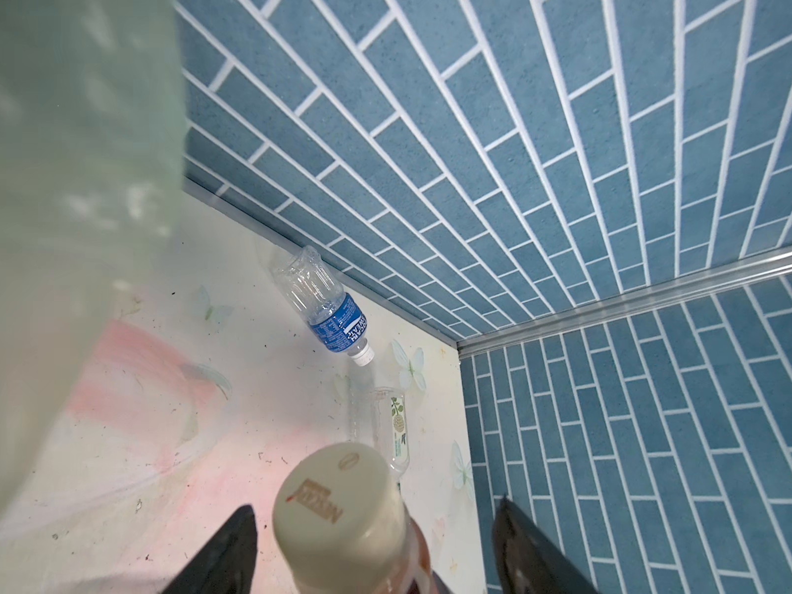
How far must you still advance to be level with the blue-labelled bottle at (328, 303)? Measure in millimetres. around 314 mm
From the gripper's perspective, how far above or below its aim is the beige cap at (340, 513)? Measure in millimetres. 5 mm up
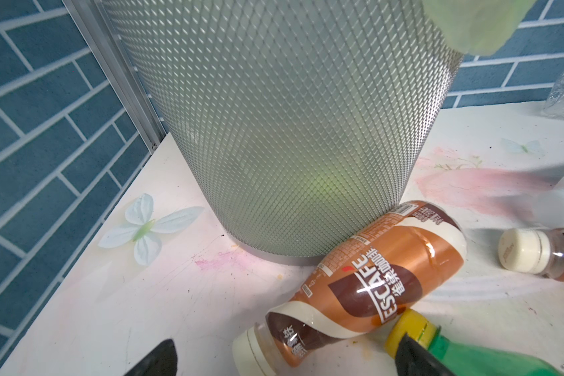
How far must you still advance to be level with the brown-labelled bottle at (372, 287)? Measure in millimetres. around 41 mm
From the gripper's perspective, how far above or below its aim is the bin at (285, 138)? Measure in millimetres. 71 mm up
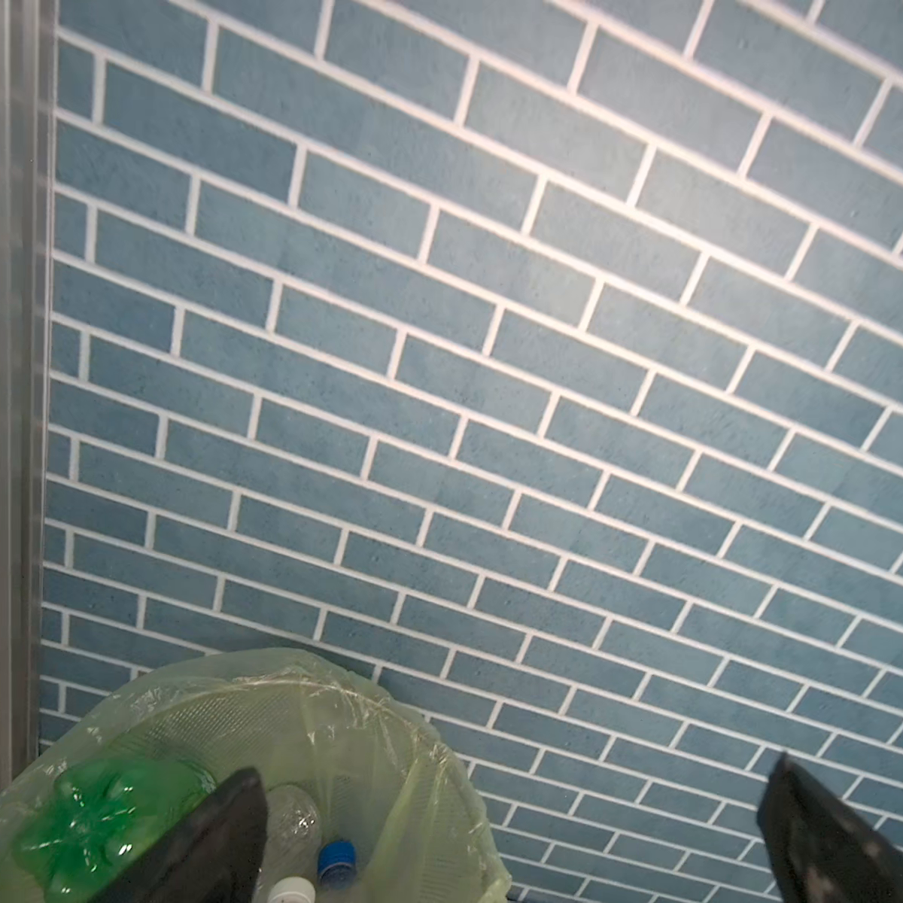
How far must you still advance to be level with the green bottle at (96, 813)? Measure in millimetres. around 122 mm
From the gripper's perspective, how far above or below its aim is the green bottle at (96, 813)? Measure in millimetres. 192 mm down
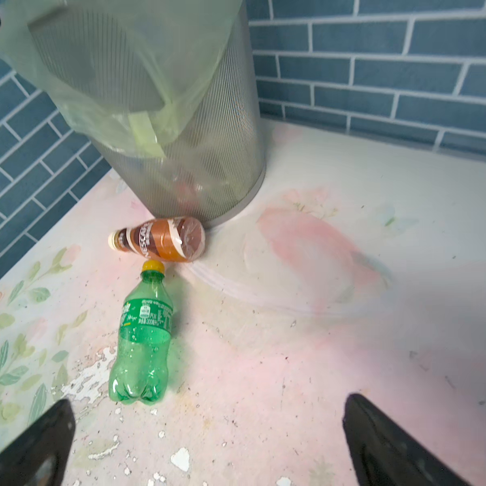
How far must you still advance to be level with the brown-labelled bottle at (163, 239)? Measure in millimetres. around 271 mm
